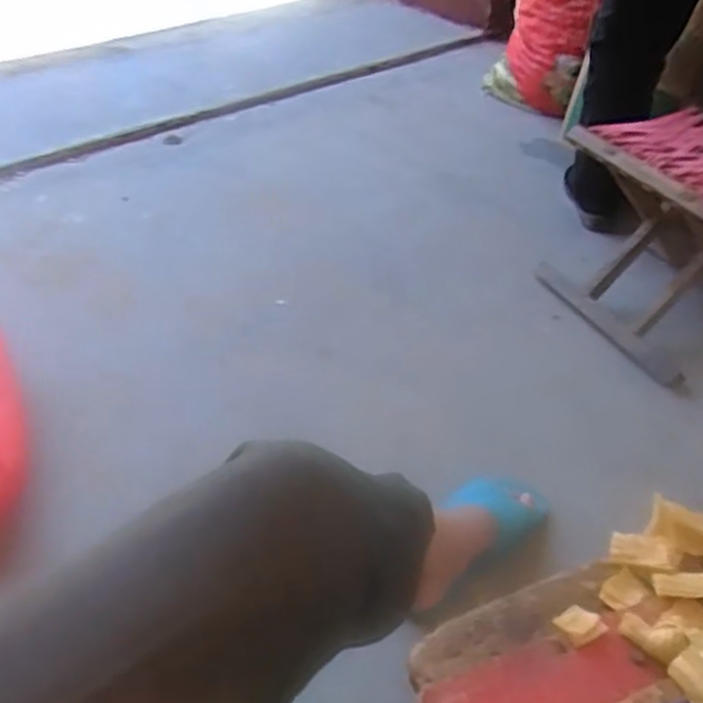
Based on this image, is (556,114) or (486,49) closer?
(556,114)

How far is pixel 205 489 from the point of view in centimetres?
43.9

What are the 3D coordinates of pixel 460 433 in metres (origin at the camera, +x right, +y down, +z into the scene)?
(0.156, 0.117, 1.098)

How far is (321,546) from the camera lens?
1.458ft

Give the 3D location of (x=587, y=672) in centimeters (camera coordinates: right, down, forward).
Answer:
(10.2, 13.9, 33.6)

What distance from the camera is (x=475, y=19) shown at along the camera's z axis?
2.25 metres

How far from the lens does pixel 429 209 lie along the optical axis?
145.7 cm

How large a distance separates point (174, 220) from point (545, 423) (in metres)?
0.76

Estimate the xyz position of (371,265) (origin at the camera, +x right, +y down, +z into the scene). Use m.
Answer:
(0.035, -0.151, 1.326)

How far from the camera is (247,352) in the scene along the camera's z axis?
117.6 cm

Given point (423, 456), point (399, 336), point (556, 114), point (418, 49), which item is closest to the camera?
point (423, 456)

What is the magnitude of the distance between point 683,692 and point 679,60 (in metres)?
1.32

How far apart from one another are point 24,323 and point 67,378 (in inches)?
5.77

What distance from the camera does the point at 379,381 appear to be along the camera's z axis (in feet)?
3.83

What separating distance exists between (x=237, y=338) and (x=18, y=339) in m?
0.32

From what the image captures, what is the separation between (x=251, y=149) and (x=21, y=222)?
51.2cm

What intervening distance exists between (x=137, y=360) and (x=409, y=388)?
406 millimetres

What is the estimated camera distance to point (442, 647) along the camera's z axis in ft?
1.15

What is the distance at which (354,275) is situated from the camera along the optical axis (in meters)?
1.30

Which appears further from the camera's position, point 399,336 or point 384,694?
point 399,336

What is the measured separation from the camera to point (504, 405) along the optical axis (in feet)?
3.73

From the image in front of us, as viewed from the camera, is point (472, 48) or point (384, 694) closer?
point (384, 694)

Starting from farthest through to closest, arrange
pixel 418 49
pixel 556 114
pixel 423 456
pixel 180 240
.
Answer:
pixel 418 49, pixel 556 114, pixel 180 240, pixel 423 456
